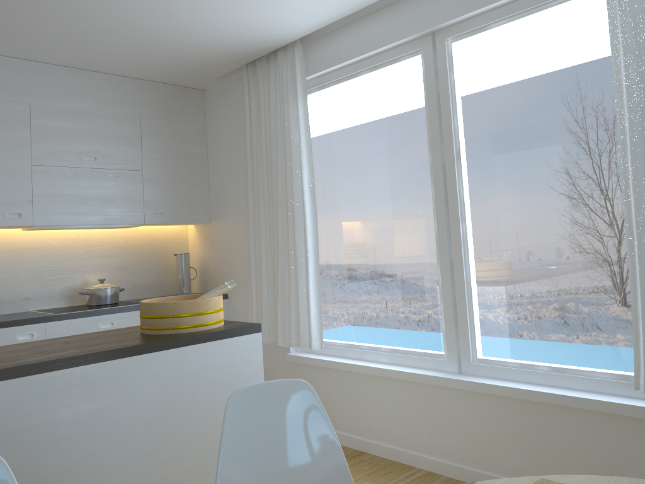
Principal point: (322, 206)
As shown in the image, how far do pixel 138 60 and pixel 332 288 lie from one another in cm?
214

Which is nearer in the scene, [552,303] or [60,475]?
[60,475]

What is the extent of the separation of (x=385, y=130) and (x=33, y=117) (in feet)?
7.95

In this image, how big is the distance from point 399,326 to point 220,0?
85.7 inches

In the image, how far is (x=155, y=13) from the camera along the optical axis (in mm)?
3263

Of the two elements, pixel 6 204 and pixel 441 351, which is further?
pixel 6 204

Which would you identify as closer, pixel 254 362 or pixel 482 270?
pixel 254 362

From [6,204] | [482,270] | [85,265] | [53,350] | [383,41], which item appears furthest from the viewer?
[85,265]

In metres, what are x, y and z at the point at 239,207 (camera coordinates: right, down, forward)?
(-0.66, 0.00, 4.45)

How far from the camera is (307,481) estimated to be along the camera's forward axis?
5.17 ft

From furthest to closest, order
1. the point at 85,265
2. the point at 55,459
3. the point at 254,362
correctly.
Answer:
the point at 85,265
the point at 254,362
the point at 55,459

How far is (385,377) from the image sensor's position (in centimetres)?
335

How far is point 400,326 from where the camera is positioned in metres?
3.39

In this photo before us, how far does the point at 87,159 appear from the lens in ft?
13.4

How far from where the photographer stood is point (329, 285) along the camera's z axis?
3.84 metres

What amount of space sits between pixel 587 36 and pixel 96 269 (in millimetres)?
3775

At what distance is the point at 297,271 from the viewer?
12.4ft

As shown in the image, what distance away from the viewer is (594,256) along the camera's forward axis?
8.44 feet

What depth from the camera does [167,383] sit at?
7.27 feet

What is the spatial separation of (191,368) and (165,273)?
268 cm

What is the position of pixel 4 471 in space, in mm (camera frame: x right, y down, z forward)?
(-680, 565, 1193)

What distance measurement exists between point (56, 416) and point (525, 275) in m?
2.17

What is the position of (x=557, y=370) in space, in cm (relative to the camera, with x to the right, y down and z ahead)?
(113, 79, 268)
